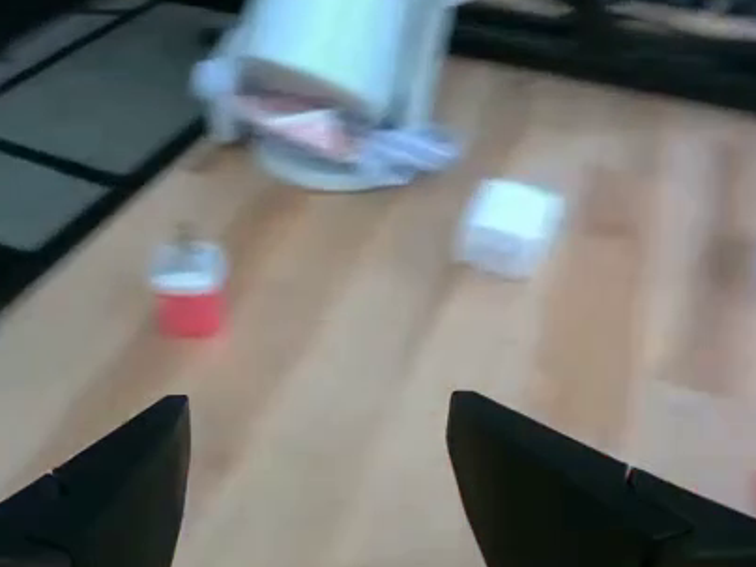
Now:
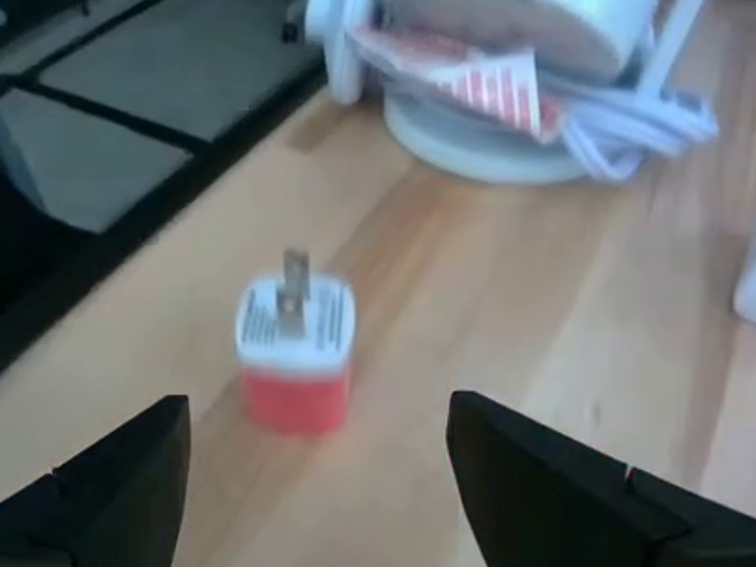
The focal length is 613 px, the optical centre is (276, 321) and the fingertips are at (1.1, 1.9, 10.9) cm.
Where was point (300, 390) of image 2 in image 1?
[189, 303]
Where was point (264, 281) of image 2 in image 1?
[167, 245]
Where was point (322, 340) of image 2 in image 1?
[202, 271]
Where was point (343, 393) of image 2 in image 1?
[217, 308]
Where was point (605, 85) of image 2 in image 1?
[376, 128]
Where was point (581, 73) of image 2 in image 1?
[362, 121]
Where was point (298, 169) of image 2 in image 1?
[196, 184]
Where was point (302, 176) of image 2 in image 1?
[199, 189]
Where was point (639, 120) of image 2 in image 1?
[405, 148]
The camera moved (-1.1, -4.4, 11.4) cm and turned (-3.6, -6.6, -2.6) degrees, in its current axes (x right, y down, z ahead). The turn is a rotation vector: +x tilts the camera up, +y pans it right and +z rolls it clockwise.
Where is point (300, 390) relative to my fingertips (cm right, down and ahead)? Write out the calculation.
Match in image 1: (189, 303)
Lens distortion: small
Corrected for the turn = (189, 303) rotated by (3.6, 6.6, 2.6) degrees = (262, 262)
Parallax in y = 262 - 390 = -128 px
Pixels from centre = 262 - 321 = -59 px
Depth = (focal length * move down - pixels from centre * move ahead) / parallax = (613 * (-4.4) - (-59) * 11.4) / (-128) = (-2697.2 - (-672.6)) / (-128) = -2024.6 / (-128) = 15.8 cm
Right of the camera = (x - centre x) * depth / focal length = (300 - 276) * 15.8 / 613 = 0.6 cm
Down from the camera = (y - centre y) * depth / focal length = (390 - 321) * 15.8 / 613 = 1.8 cm
From the fingertips = (right, down, depth) - fingertips = (0.6, 1.8, 15.8) - (1.1, 1.9, 10.9) = (-0.5, -0.1, 4.9) cm
Would the fingertips close on that exact spot? no
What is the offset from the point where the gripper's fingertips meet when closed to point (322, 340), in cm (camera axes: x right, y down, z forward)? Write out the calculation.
Match in image 1: (202, 271)
Lens distortion: small
Corrected for the turn = (202, 271) rotated by (3.6, 6.6, 2.6) degrees = (276, 231)
Parallax in y = 231 - 340 = -109 px
Pixels from centre = 231 - 321 = -90 px
Depth = (focal length * move down - pixels from centre * move ahead) / parallax = (613 * (-4.4) - (-90) * 11.4) / (-109) = (-2697.2 - (-1026)) / (-109) = -1671.2 / (-109) = 15.3 cm
Right of the camera = (x - centre x) * depth / focal length = (322 - 276) * 15.3 / 613 = 1.1 cm
Down from the camera = (y - centre y) * depth / focal length = (340 - 321) * 15.3 / 613 = 0.5 cm
From the fingertips = (right, down, depth) - fingertips = (1.1, 0.5, 15.3) - (1.1, 1.9, 10.9) = (0.0, -1.4, 4.4) cm
Would the fingertips close on that exact spot? no
